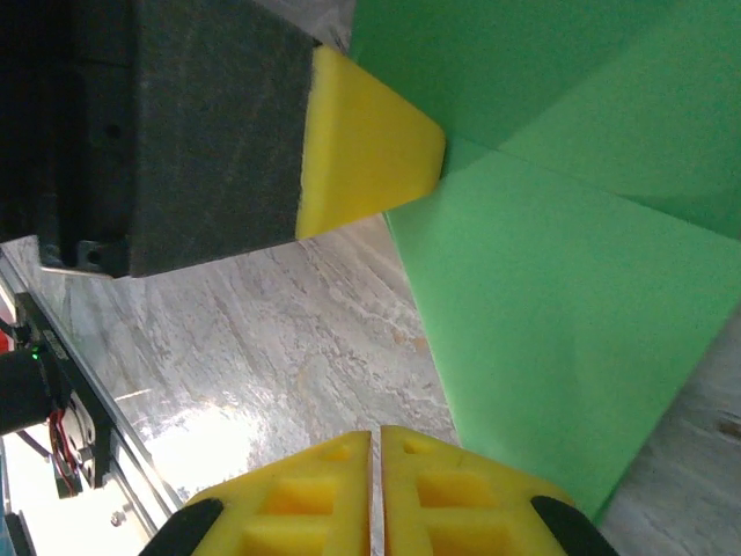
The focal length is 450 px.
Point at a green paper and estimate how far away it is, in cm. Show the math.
Location: (572, 301)
Endpoints: (392, 227), (679, 388)
Size in pixels = sqrt((679 - 392)**2 + (388 - 227)**2) = 329 px
True size ~ 7.3 cm
Depth = focal length * true size / size in pixels = 450 * 7.3 / 329 = 10.0 cm
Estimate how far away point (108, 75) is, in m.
0.081
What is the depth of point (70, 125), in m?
0.086
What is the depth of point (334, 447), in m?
0.082
